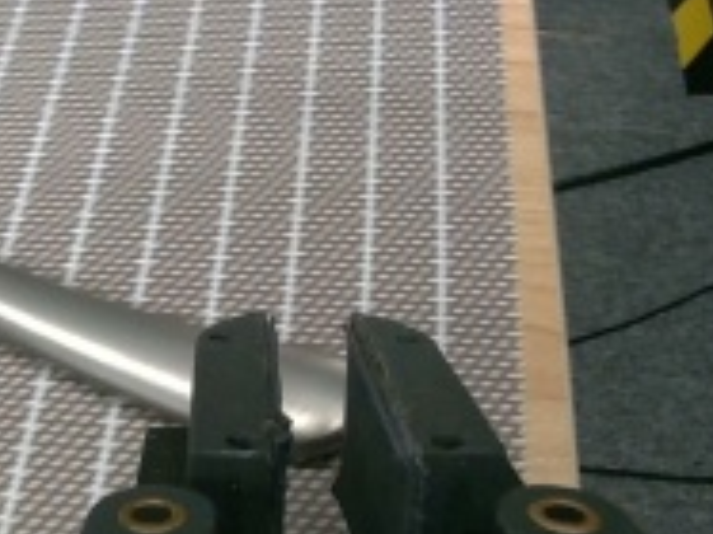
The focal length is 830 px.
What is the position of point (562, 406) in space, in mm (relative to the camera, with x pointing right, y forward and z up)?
(32, 135, -22)

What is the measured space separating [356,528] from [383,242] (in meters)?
0.07

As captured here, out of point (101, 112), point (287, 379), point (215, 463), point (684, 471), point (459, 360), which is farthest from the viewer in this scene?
point (684, 471)

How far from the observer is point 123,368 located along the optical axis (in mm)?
127

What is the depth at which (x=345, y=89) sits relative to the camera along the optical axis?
0.17 meters

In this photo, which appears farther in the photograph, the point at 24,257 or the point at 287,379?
the point at 24,257

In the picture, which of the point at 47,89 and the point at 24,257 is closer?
the point at 24,257

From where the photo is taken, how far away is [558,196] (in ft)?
3.06

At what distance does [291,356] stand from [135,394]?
27 mm

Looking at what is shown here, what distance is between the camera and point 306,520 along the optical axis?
3.98 inches

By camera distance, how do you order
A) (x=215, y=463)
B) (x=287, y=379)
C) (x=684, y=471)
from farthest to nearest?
(x=684, y=471), (x=287, y=379), (x=215, y=463)

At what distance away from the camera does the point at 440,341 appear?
0.14 meters

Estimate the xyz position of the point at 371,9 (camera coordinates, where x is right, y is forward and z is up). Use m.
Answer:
(0.002, 0.181, 0.054)

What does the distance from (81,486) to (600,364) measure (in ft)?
2.50

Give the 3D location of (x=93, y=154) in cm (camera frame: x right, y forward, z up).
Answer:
(-5.0, 15.5, 2.2)

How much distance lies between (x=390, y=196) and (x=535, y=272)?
2.9cm

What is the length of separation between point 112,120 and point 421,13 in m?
0.07

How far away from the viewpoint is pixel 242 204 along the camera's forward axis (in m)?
0.15

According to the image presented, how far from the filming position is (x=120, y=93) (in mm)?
163

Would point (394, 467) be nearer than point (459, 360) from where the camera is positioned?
Yes

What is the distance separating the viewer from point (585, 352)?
83.3cm

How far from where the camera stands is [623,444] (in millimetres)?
785

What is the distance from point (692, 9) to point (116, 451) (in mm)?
1118
